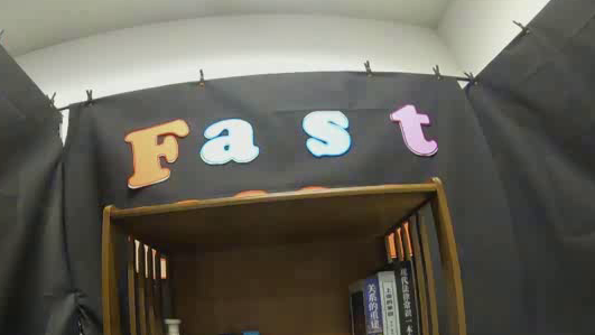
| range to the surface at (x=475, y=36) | 91.0 inches. |
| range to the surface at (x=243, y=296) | 35.0 inches. |
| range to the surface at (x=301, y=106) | 75.4 inches. |
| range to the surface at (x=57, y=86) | 81.5 inches. |
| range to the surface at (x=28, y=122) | 53.0 inches. |
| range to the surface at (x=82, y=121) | 68.9 inches. |
